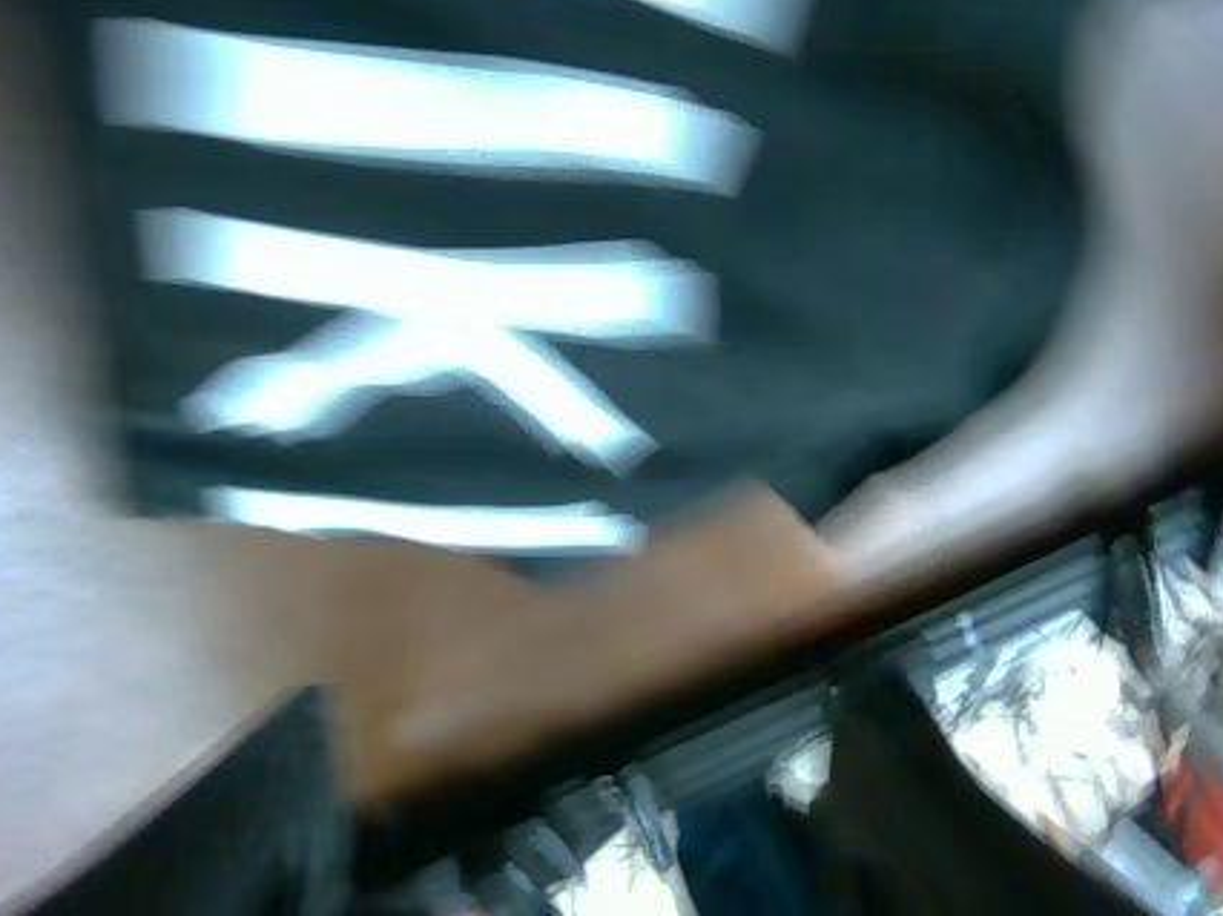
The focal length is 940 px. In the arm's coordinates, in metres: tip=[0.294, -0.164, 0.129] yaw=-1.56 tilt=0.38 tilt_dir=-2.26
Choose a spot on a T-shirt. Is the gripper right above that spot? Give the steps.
T-shirt: pixel (581, 170)
Going straight down, the gripper lands at: (395, 153)
Error right in the picture ≈ 0.041 m
Error up in the picture ≈ -0.009 m
Picture right, in the arm's axes = (cos(yaw), sin(yaw)) = (cos(-1.56), sin(-1.56)) = (0.011, -1.000)
Picture up, in the arm's axes = (-sin(yaw), cos(yaw)) = (1.000, 0.011)
Move = error right × picture right + error up × picture up = 0.041 × (0.011, -1.000) + (-0.009) × (1.000, 0.011) = (-0.009, -0.041) m
Target = tip + move = (0.294, -0.164) + (-0.009, -0.041) = (0.285, -0.205) m
Length of the move = √((-0.009)² + (-0.041)²) = 0.042 m
Lined up (within 0.02 m)? 0.042 ≥ 0.02, so no
